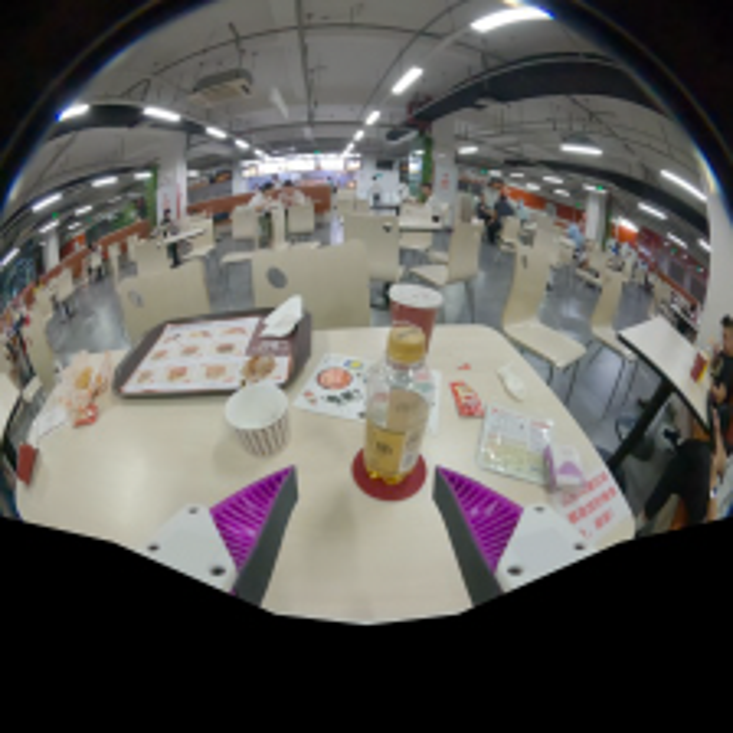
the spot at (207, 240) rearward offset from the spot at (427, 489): 100.3 inches
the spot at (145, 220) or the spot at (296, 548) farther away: the spot at (145, 220)
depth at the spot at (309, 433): 14.6 inches
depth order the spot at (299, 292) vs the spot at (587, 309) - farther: the spot at (587, 309)
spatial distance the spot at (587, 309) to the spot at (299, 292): 167.3 inches
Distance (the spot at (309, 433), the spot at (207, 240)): 138.3 inches
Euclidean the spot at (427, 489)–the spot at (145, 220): 299.1 inches
